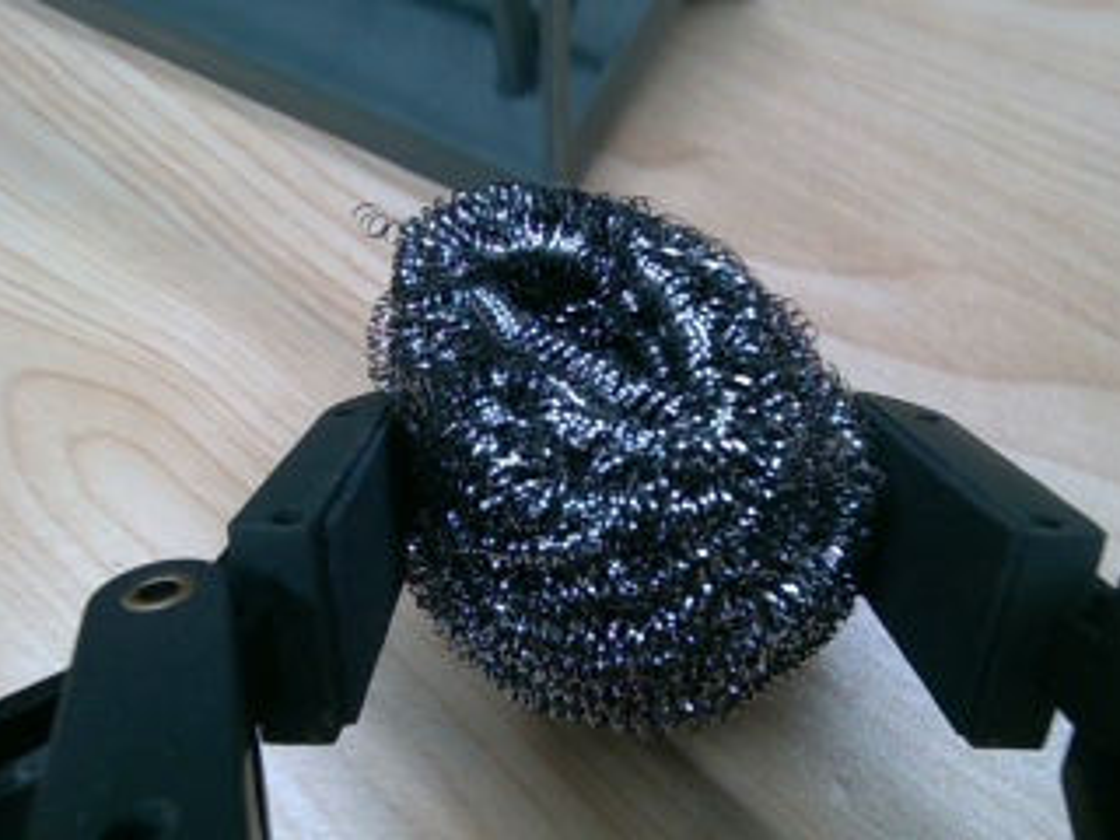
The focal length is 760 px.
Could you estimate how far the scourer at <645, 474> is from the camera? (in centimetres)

7.3 centimetres.

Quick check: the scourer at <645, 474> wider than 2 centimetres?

Yes.

